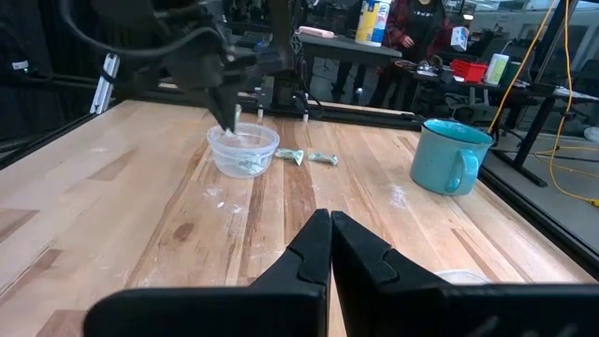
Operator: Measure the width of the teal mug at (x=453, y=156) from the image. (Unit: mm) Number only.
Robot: 96
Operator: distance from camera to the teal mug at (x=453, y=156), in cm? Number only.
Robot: 44.9
